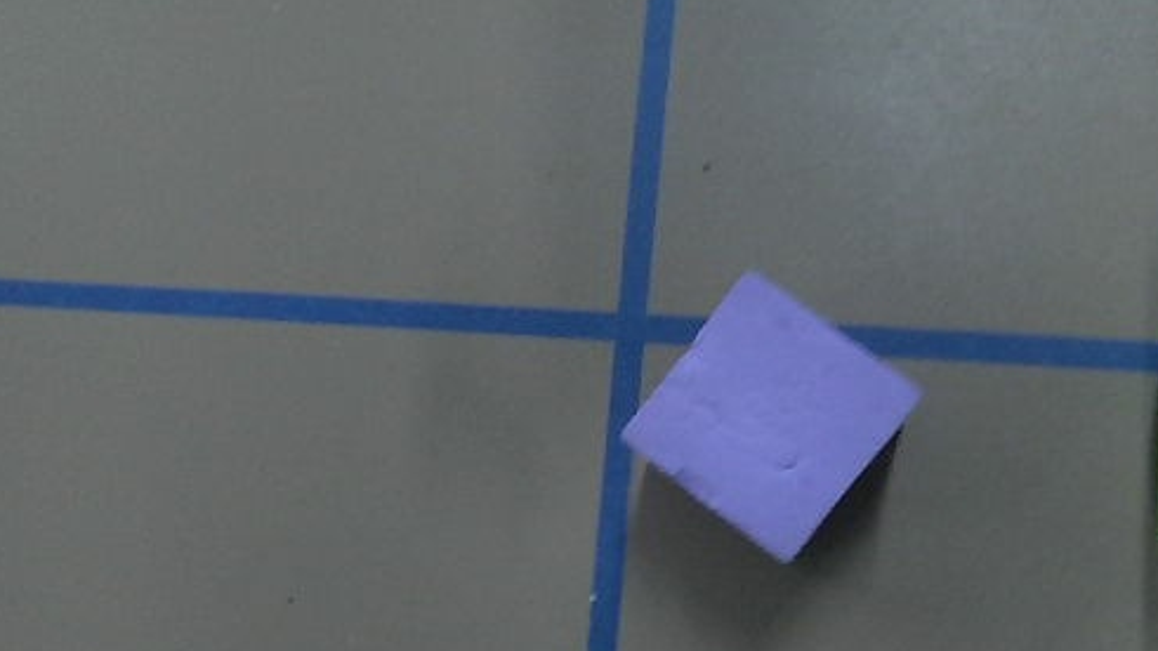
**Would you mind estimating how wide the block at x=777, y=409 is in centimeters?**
5.7

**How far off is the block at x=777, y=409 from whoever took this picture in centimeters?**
29.3

